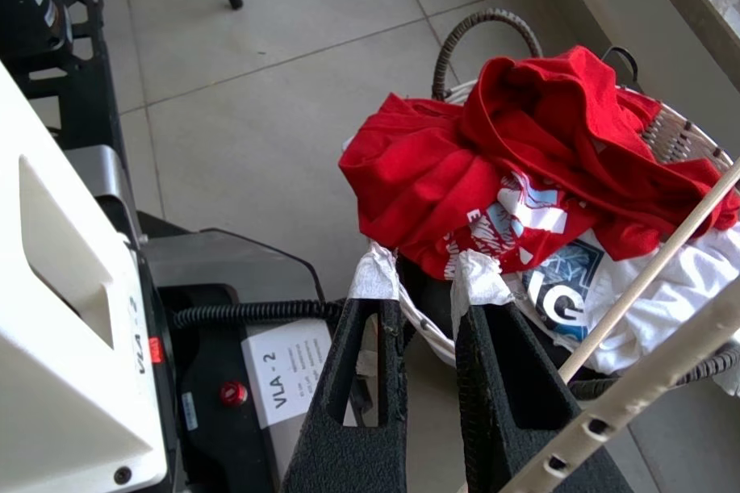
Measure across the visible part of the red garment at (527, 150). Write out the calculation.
Real size ≈ 18.5 cm
Opposite edges: (515, 61), (542, 261)
Size in the image = sqrt((542 - 515)^2 + (261 - 61)^2) = 202 px
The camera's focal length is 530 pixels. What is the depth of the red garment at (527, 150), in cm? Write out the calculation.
Distance = focal length * real size / size in the image = 530 * 18.5 / 202 = 48.5 cm
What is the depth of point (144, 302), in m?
0.46
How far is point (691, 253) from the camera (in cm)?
45.2
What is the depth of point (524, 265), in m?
0.48
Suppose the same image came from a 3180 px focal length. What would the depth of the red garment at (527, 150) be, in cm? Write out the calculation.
Distance = focal length * real size / size in the image = 3180 * 18.5 / 202 = 291.2 cm
